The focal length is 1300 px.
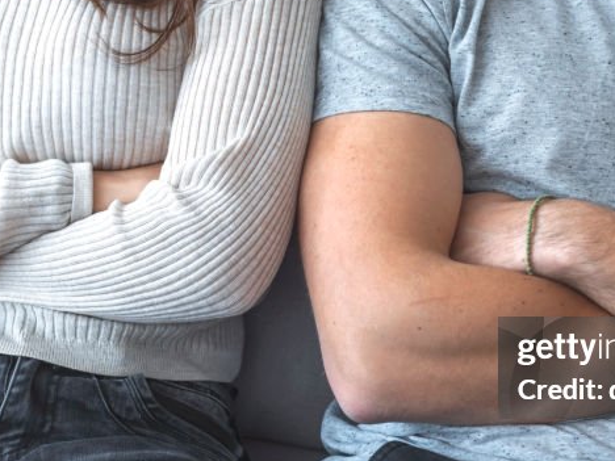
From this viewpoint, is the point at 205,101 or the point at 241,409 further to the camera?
the point at 241,409

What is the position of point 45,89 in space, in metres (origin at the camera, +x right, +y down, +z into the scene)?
(-0.30, -0.16, 1.49)

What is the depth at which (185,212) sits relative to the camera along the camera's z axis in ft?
4.47

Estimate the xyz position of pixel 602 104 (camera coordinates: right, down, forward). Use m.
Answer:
(0.32, -0.14, 1.40)

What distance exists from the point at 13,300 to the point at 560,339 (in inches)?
23.4

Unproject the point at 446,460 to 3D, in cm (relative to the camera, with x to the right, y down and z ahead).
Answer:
(14, 23, 131)

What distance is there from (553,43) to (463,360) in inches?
15.5

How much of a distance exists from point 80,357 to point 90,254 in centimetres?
12

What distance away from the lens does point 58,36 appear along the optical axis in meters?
1.50

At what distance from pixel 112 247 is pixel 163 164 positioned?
127 mm

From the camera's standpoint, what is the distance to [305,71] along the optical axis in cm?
145

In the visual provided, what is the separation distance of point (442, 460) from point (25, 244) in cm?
51

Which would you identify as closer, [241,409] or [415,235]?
[415,235]

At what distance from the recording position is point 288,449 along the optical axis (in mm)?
1732

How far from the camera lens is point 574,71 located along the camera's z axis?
141cm

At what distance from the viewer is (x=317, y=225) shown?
4.49ft

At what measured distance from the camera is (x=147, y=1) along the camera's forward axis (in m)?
1.48

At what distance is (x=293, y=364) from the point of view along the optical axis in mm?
1672

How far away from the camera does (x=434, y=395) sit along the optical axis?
128 centimetres

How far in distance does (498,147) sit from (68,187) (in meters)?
0.47

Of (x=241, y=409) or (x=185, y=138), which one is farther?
(x=241, y=409)
